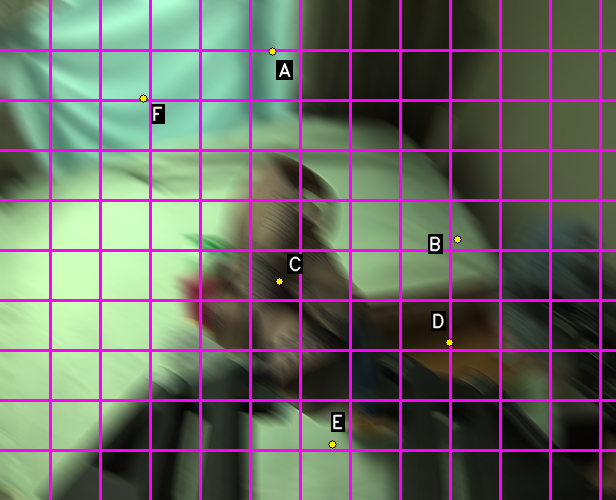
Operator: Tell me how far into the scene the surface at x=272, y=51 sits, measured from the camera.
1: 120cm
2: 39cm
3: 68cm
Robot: 3
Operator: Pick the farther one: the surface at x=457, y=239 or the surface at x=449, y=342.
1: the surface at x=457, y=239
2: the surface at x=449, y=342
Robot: 1
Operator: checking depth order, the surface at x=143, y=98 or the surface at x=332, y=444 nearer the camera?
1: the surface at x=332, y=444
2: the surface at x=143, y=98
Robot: 1
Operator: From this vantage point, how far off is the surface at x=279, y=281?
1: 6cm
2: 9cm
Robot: 2
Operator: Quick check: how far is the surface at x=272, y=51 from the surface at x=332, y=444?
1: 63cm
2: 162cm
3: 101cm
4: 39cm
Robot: 3
